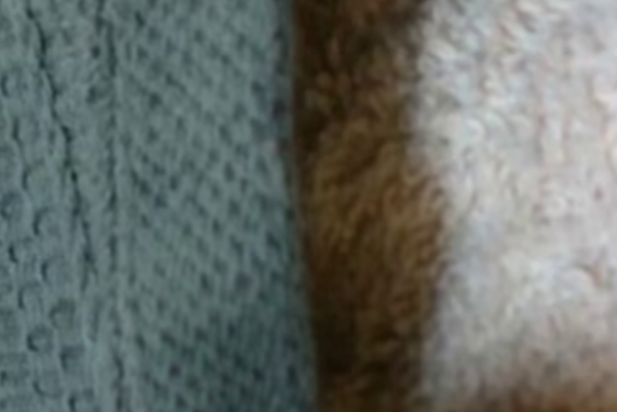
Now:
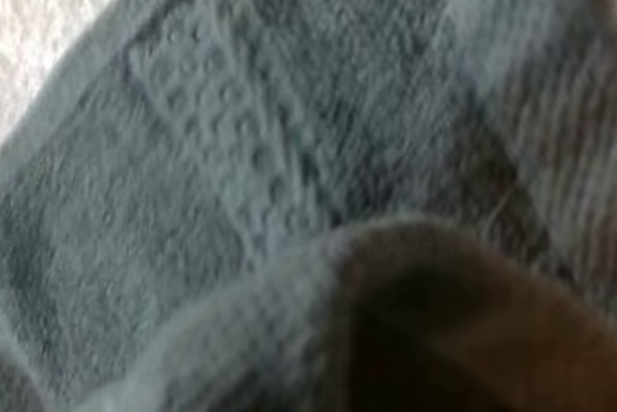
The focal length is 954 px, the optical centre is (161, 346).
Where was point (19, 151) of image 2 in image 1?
out of view
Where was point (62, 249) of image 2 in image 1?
out of view
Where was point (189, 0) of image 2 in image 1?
out of view
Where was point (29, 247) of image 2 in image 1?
out of view
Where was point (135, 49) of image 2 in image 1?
out of view
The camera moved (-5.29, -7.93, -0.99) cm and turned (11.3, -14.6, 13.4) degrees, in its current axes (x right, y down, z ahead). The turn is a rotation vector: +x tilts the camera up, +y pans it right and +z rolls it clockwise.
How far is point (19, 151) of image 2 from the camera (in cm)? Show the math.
Match in image 1: out of view, so can't triangulate
Depth by eye ~ 26.8 cm
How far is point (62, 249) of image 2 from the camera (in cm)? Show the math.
Match in image 1: out of view, so can't triangulate
Depth by eye ~ 26.6 cm
